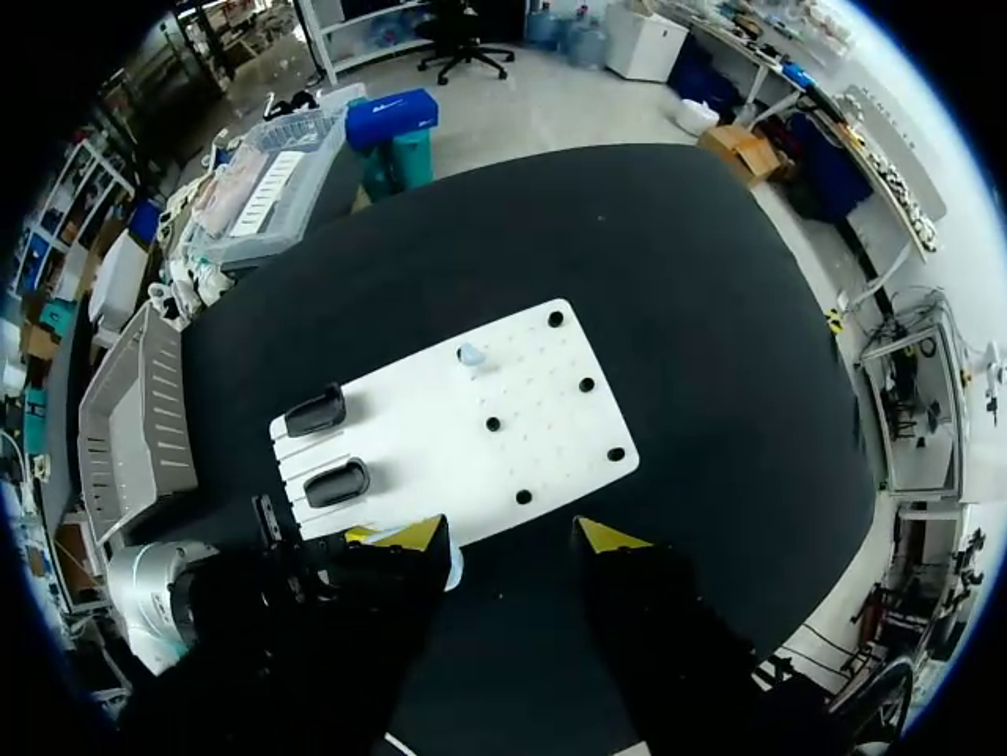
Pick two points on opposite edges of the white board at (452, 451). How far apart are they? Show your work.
Actual span ≈ 15.8 cm
Edges: (412, 356), (488, 536)
Apparent span = sqrt((488 - 412)^2 + (536 - 356)^2) = 195 px
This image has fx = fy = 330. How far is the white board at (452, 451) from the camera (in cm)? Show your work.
Depth = focal length * actual span / apparent span = 330 * 15.8 / 195 = 26.7 cm
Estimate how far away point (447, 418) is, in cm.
25.8
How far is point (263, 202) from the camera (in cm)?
43.2
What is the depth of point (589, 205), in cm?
31.2
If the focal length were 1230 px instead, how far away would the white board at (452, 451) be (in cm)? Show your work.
Depth = focal length * actual span / apparent span = 1230 * 15.8 / 195 = 99.7 cm
